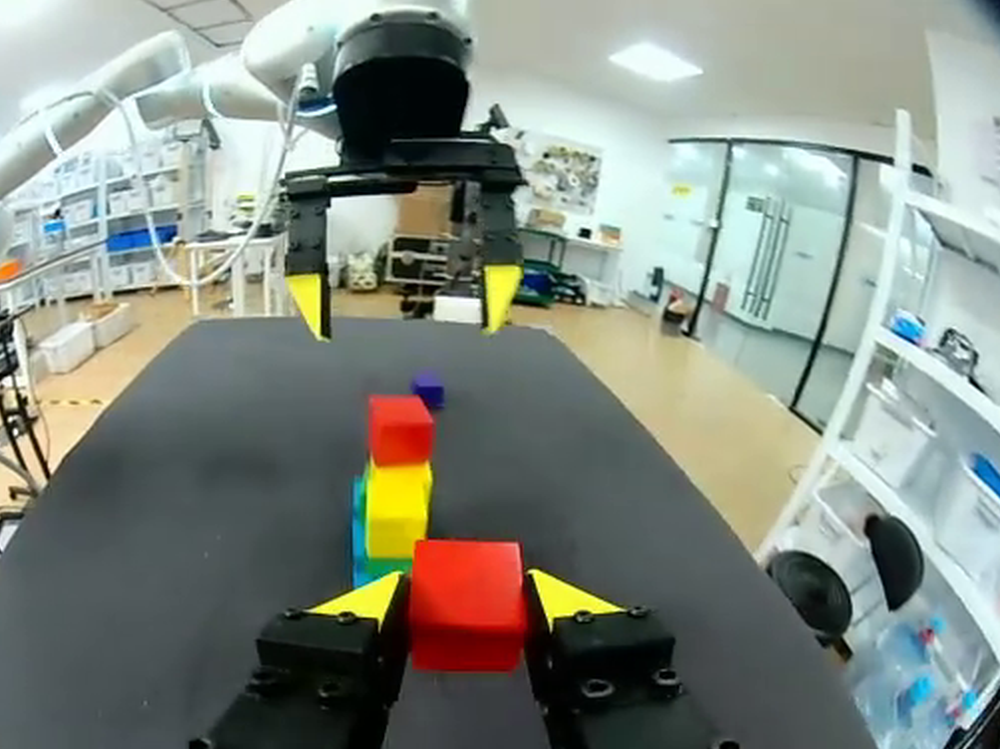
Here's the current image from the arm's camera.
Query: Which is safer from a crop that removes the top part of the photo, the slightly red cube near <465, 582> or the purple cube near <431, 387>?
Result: the slightly red cube
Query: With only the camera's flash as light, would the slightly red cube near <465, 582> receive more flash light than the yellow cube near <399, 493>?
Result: yes
